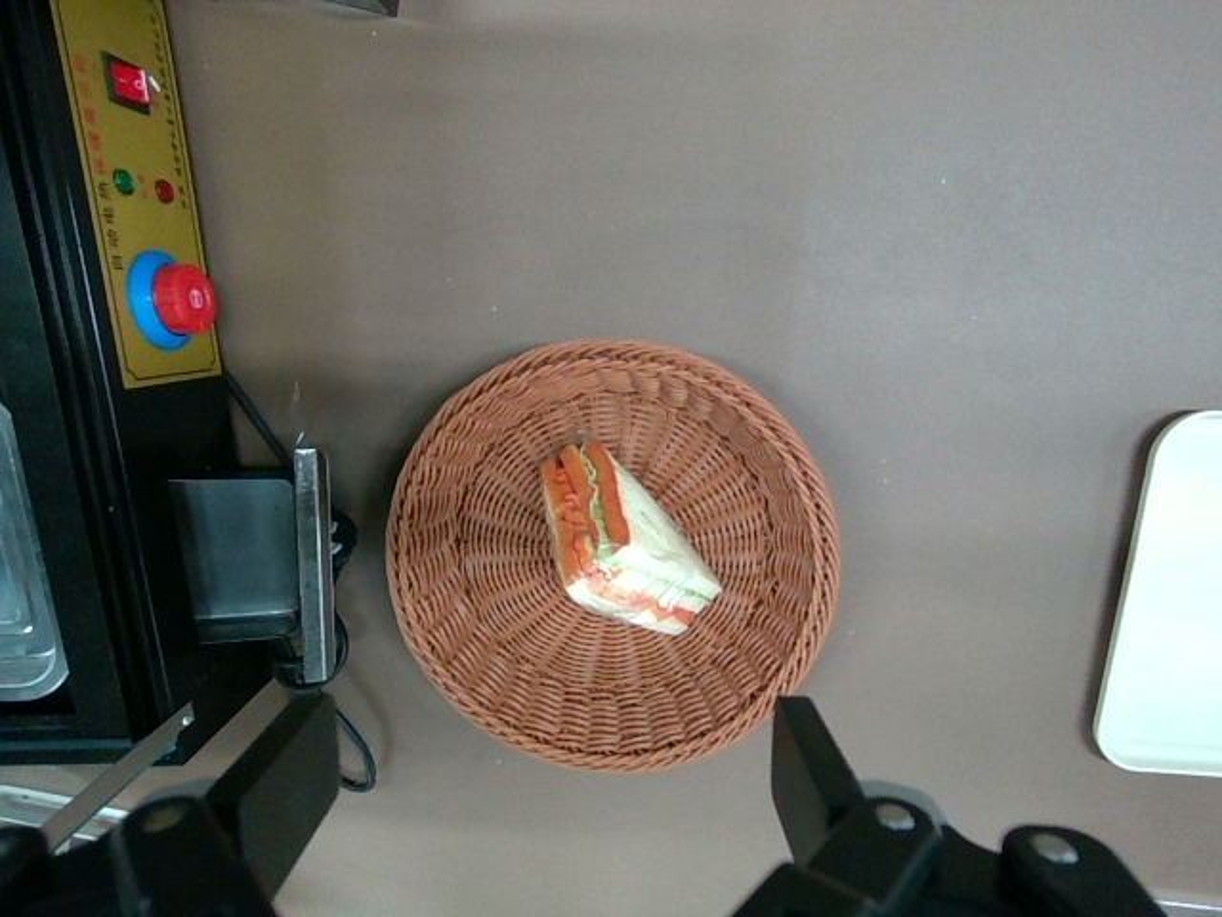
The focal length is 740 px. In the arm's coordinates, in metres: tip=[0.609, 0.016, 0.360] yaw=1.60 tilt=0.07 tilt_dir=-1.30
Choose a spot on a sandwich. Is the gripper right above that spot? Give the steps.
Sandwich: at (631, 568)
Going straight down, the gripper lands at: (627, 454)
Gap right in the picture ≈ 0.006 m
Gap up in the picture ≈ -0.043 m
Picture right, in the arm's axes = (cos(yaw), sin(yaw)) = (cos(1.60), sin(1.60)) = (-0.029, 1.000)
Picture up, in the arm's axes = (-sin(yaw), cos(yaw)) = (-1.000, -0.029)
Move = gap right · picture right + gap up · picture up = 0.006 · (-0.029, 1.000) + (-0.043) · (-1.000, -0.029) = (0.043, 0.007) m
Goal = tip + move = (0.609, 0.016) + (0.043, 0.007) = (0.652, 0.023) m
Length of the move = √(0.043² + 0.007²) = 0.044 m
Lined up (within 0.02 m)? 0.044 ≥ 0.02, so no
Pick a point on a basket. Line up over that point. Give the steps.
Basket: at (592, 692)
Going straight down, the gripper lands at: (627, 454)
Gap right in the picture ≈ -0.028 m
Gap up in the picture ≈ -0.176 m
Picture right, in the arm's axes = (cos(yaw), sin(yaw)) = (cos(1.60), sin(1.60)) = (-0.029, 1.000)
Picture up, in the arm's axes = (-sin(yaw), cos(yaw)) = (-1.000, -0.029)
Move = gap right · picture right + gap up · picture up = -0.028 · (-0.029, 1.000) + (-0.176) · (-1.000, -0.029) = (0.177, -0.023) m
Goal = tip + move = (0.609, 0.016) + (0.177, -0.023) = (0.786, -0.007) m
Length of the move = √(0.177² + (-0.023)²) = 0.178 m
Lined up already (within 0.02 m)? 0.178 ≥ 0.02, so no
